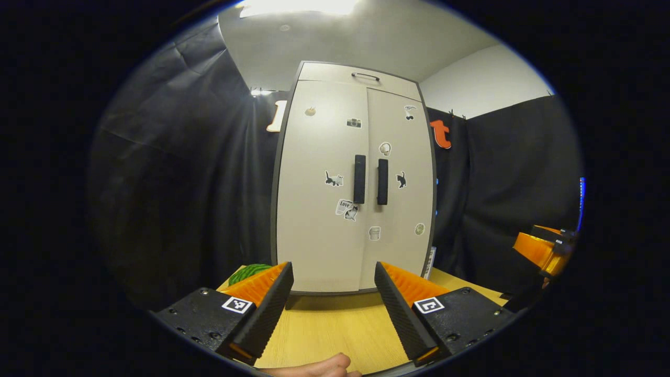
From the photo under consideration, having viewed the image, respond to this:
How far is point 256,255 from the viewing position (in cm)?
89.6

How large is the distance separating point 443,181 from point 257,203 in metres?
1.296

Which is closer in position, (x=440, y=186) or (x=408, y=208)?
(x=408, y=208)

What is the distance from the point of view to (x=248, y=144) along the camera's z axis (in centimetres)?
95.2

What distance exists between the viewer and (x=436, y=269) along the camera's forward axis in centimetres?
64.6

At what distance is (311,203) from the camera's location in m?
0.435

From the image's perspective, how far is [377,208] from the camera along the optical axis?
463 millimetres

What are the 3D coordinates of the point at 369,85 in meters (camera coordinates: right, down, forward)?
(0.128, -0.423, 0.490)

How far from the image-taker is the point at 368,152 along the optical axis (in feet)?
1.514

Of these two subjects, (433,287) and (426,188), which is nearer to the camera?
(433,287)

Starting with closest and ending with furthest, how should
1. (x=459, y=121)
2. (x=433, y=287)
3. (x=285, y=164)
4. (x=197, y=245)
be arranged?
(x=433, y=287) < (x=285, y=164) < (x=197, y=245) < (x=459, y=121)

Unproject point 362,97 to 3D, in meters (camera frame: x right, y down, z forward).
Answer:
(0.092, -0.336, 0.471)

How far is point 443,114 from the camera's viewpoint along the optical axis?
3.546 ft

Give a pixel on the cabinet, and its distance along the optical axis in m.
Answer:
(354, 178), 0.451 m

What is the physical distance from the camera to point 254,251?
0.893 metres

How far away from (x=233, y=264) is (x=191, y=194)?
1.821 ft

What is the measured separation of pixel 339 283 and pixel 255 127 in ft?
3.584

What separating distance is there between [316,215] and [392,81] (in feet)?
2.053

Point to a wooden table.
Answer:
[335, 330]
